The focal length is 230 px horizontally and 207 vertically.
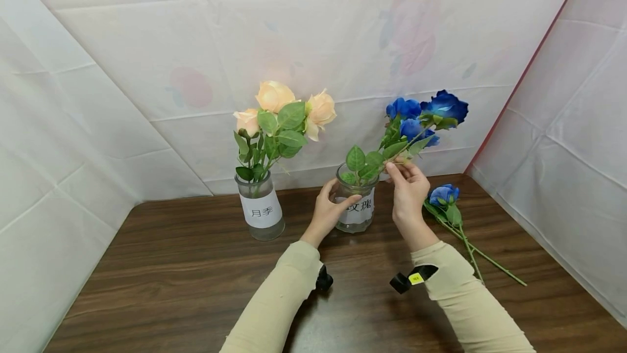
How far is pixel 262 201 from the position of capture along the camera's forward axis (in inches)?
18.46

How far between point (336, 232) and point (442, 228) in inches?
10.57

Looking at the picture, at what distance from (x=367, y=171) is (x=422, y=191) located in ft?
0.419

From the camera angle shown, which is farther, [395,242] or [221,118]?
[395,242]

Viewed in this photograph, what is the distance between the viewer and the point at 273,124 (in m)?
0.404

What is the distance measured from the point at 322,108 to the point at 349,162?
142mm

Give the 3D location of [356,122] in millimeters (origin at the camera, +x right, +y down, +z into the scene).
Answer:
(83, -141, 549)

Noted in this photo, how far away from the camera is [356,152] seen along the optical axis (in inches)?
18.71

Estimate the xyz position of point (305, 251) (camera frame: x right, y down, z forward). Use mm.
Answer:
(-28, 144, 398)

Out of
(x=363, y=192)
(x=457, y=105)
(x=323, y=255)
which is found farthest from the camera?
(x=323, y=255)

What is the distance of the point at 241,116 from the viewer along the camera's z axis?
399 millimetres

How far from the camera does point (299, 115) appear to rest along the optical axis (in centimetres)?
39.3

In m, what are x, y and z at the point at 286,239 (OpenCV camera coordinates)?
(-0.085, 0.174, 0.563)

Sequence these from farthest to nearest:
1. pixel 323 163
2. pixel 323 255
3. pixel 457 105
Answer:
pixel 323 163
pixel 323 255
pixel 457 105

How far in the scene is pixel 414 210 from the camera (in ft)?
1.264

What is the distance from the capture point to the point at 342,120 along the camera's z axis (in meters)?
0.545

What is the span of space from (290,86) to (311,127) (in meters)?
0.126

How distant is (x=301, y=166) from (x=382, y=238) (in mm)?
293

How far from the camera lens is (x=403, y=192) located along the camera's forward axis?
0.391 meters

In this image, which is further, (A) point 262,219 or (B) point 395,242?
(B) point 395,242

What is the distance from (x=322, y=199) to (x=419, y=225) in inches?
7.86

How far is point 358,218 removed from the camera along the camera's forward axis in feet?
1.702
